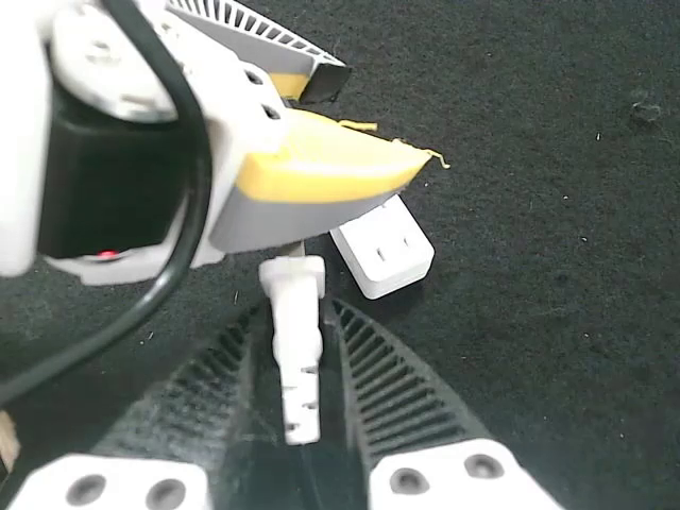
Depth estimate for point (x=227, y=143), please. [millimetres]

That's 86 millimetres.

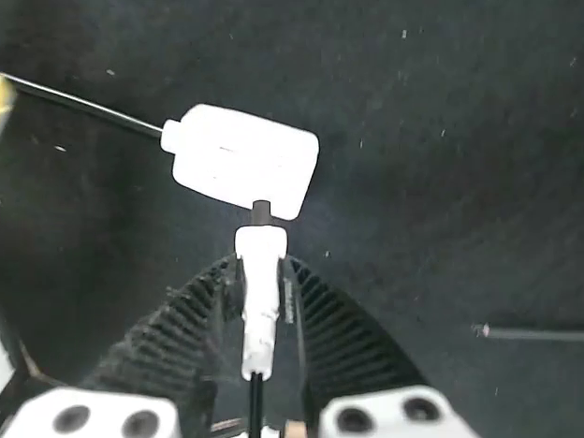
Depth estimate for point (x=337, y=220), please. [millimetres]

That's 181 millimetres.

